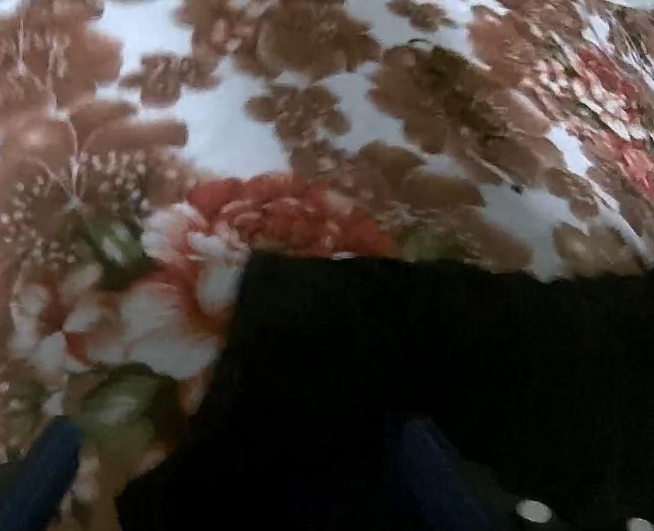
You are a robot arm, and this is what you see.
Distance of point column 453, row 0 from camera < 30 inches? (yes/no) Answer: Yes
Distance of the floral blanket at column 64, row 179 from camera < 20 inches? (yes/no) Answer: Yes
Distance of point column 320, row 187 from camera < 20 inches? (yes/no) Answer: Yes
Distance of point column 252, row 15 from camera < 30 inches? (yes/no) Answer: Yes
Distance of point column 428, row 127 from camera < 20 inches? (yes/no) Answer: Yes
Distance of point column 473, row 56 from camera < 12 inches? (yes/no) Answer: No
